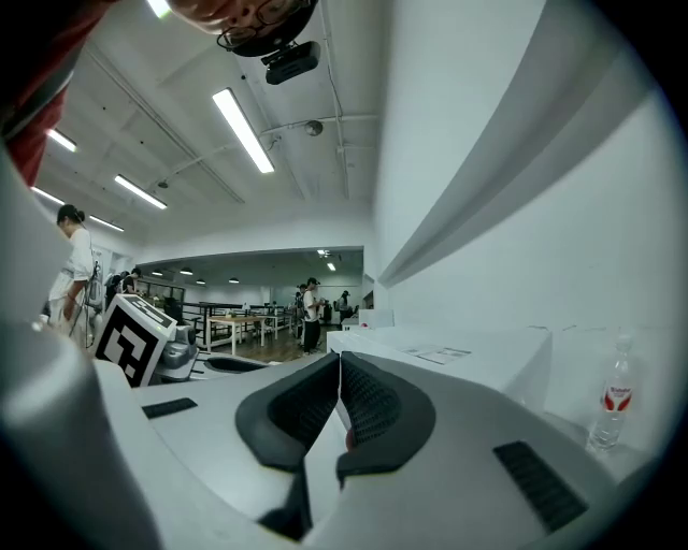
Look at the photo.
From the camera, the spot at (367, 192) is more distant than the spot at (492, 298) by 2.28 m.
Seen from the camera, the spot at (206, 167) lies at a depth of 2.05 m.
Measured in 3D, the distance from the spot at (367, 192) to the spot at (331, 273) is 2.67 m.
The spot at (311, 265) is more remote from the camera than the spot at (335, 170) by 2.42 m.
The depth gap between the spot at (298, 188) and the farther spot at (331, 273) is 2.07 m.
